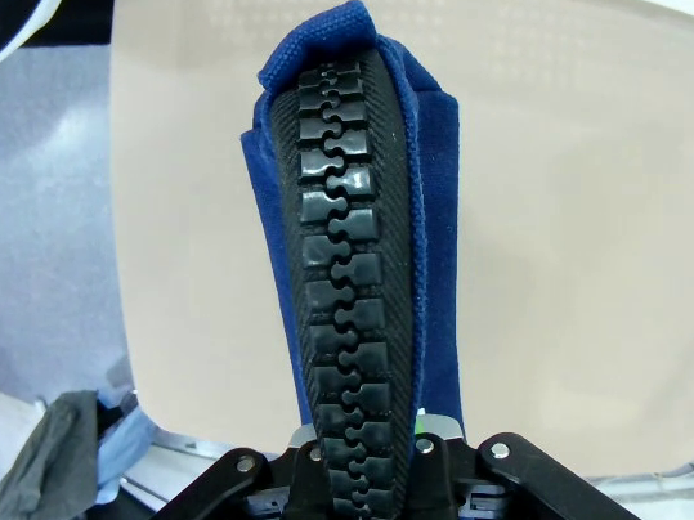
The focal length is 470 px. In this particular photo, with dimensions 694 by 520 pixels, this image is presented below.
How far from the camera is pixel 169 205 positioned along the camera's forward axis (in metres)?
0.370

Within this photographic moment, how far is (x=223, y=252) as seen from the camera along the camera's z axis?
37.4 centimetres

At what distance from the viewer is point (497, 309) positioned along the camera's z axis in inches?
13.93

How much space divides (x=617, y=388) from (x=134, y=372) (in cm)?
45.8

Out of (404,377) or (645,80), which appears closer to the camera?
(404,377)

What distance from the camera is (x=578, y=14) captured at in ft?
0.924

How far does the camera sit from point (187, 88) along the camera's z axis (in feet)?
1.114

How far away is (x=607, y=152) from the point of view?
0.307m

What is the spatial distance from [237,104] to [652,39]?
328 mm

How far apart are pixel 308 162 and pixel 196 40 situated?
0.321 metres

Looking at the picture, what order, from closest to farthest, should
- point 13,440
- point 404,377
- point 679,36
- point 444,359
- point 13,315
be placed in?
1. point 404,377
2. point 444,359
3. point 679,36
4. point 13,315
5. point 13,440

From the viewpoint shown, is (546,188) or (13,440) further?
(13,440)

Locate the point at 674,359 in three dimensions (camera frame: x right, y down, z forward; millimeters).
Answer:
(295, 89, 341)

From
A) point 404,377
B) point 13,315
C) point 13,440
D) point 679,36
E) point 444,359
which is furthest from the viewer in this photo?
point 13,440

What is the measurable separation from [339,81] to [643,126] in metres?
0.326

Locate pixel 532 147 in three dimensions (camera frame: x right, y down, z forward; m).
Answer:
(0.135, -0.082, 0.316)

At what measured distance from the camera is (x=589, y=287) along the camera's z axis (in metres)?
0.337

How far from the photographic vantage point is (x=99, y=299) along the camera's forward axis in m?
1.493

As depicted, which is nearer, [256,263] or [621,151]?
[621,151]

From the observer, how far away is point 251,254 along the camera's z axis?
1.217 feet

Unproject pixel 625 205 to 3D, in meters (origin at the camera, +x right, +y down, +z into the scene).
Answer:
(0.215, -0.042, 0.315)

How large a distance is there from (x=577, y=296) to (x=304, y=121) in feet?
1.092

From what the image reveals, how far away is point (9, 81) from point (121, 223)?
5.038 feet
